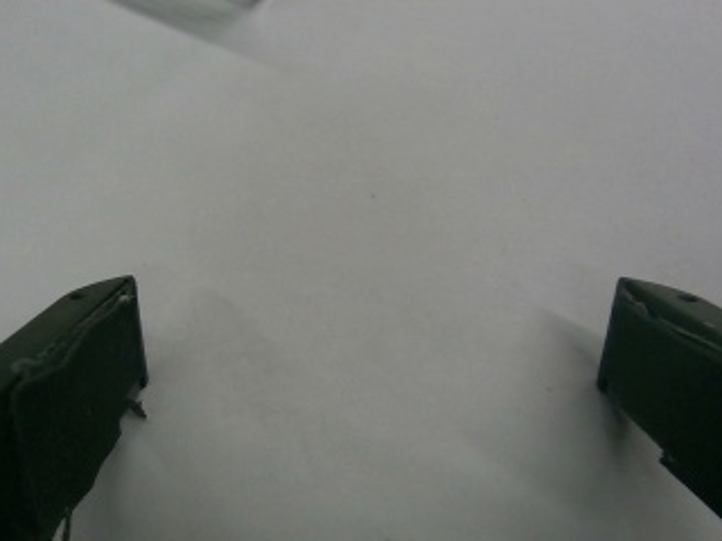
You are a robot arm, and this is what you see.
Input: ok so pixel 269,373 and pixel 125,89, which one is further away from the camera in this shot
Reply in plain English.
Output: Given pixel 269,373 and pixel 125,89, the farther one from the lens is pixel 125,89.
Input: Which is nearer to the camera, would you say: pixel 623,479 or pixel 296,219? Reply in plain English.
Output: Of pixel 296,219 and pixel 623,479, the one nearer the lens is pixel 623,479.
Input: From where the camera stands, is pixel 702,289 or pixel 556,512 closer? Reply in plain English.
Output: From the camera's viewpoint, the closer of pixel 702,289 and pixel 556,512 is pixel 556,512.
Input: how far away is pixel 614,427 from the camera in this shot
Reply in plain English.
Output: The z-distance from the camera to pixel 614,427 is 9.8 centimetres.
